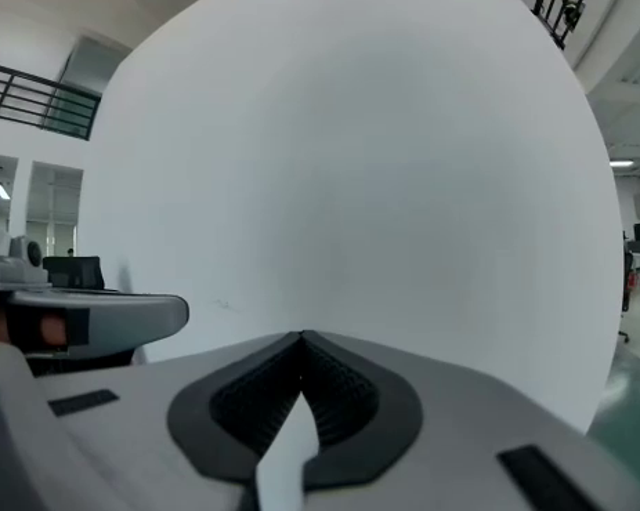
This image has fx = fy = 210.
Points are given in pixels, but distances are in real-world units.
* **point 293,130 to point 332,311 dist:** 35.2 centimetres
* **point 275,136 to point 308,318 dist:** 37.0 centimetres
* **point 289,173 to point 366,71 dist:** 25.7 centimetres
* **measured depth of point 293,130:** 36.7 centimetres
